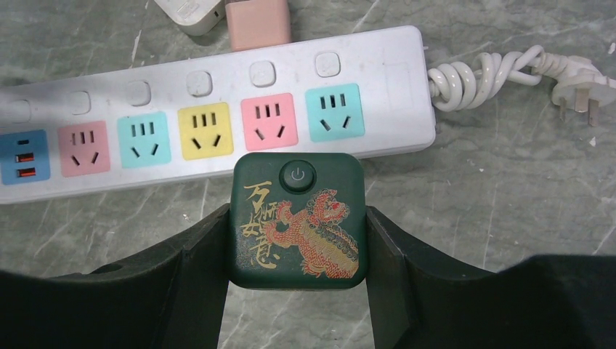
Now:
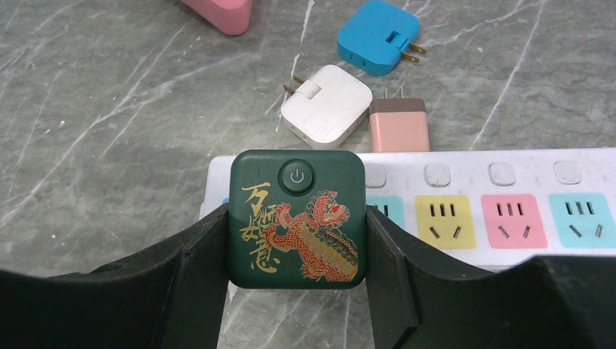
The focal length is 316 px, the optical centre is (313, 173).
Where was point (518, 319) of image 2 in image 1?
on the gripper
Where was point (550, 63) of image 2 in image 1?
out of view
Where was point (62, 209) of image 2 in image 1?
out of view
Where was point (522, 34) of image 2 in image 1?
out of view
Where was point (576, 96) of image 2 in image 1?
out of view
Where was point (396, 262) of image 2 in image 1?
on the gripper
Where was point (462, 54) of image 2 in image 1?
out of view
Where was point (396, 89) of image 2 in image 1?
out of view
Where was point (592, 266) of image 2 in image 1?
on the gripper
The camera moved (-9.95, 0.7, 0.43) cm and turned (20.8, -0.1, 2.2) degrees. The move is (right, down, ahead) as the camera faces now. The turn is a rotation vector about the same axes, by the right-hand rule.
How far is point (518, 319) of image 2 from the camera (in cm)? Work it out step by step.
In image 1: it moves with the camera, so can't triangulate
Depth by eye ≈ 4.3 cm
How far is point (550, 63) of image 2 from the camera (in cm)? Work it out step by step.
In image 1: out of view, so can't triangulate
Depth by eye ≈ 27.0 cm
